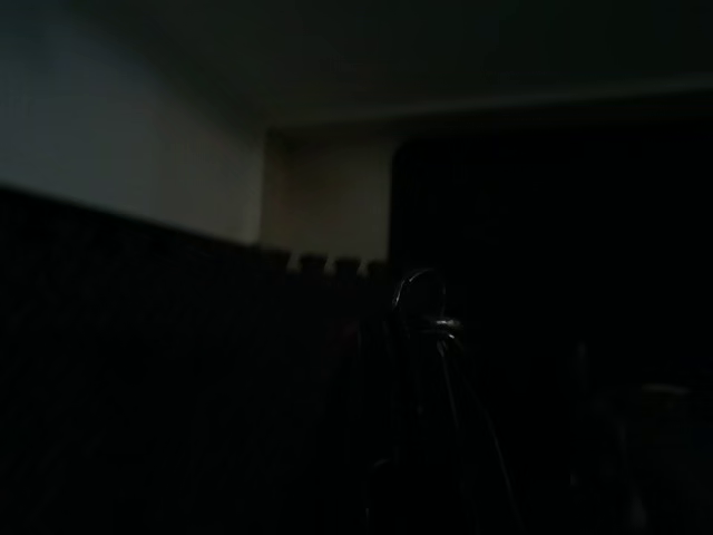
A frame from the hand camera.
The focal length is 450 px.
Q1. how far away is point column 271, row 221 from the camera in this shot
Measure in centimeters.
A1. 73.3

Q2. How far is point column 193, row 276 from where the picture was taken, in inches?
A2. 16.9

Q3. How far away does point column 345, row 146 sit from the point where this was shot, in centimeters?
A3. 75.3

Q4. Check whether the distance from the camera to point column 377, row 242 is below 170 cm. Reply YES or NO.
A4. YES

